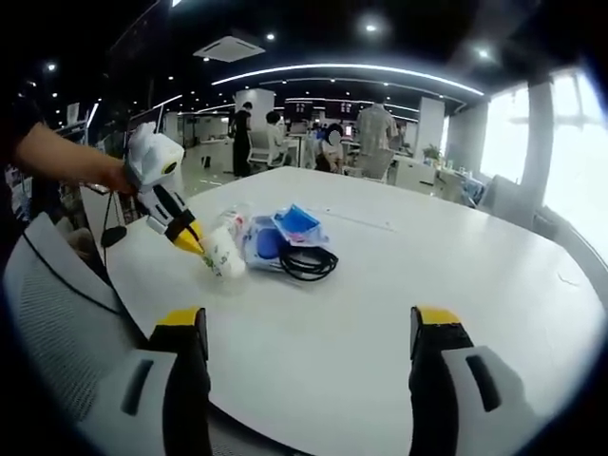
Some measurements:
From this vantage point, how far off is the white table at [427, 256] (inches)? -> 17.0 inches
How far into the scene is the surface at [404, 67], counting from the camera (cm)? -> 274.4 centimetres
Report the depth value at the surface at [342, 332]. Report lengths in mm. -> 251 millimetres
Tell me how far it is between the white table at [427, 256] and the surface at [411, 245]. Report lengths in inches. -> 2.2 inches
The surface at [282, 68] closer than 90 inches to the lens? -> no
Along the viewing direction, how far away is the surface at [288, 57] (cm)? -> 330.2 centimetres
